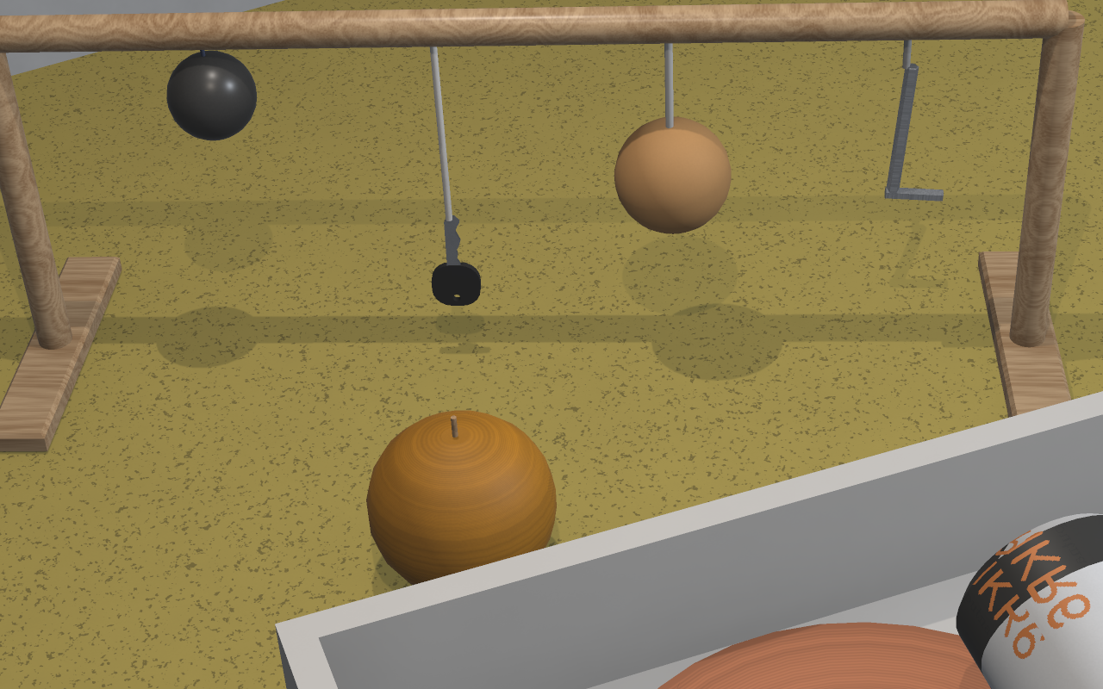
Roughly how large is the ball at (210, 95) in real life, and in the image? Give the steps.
Real size ~ 4.2 cm
Opposite edges: (166, 95), (256, 95)
Size in pixels = 256 - 166 = 90 px
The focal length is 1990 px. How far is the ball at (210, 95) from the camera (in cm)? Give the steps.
Depth = focal length * real size / size in pixels = 1990 * 4.2 / 90 = 92.9 cm
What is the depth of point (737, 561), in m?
0.83
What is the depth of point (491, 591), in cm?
78.9
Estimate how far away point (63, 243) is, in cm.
114.4
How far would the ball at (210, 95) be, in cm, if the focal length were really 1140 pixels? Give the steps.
Depth = focal length * real size / size in pixels = 1140 * 4.2 / 90 = 53.2 cm
